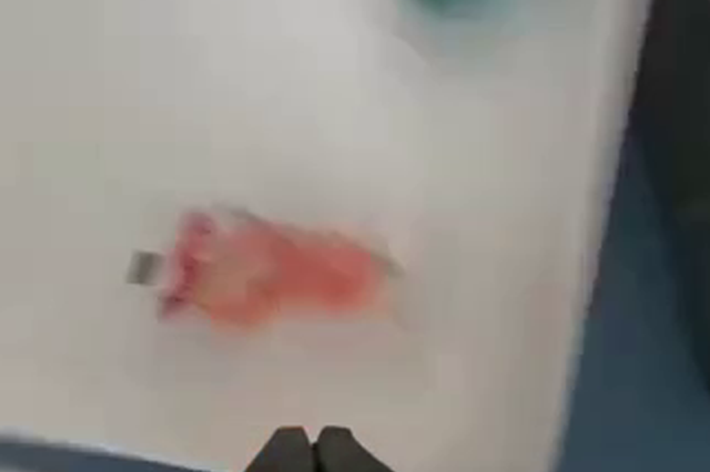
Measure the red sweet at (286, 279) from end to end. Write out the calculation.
Actual span ≈ 5.4 cm
Edges: (167, 257), (381, 297)
Apparent span = sqrt((381 - 167)^2 + (297 - 257)^2) = 218 px
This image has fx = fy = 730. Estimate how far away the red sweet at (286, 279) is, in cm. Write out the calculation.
Depth = focal length * actual span / apparent span = 730 * 5.4 / 218 = 18.1 cm
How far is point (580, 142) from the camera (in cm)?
17.2
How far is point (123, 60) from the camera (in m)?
0.186
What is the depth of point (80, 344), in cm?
18.3
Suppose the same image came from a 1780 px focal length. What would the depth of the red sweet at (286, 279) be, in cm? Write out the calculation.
Depth = focal length * actual span / apparent span = 1780 * 5.4 / 218 = 44.1 cm
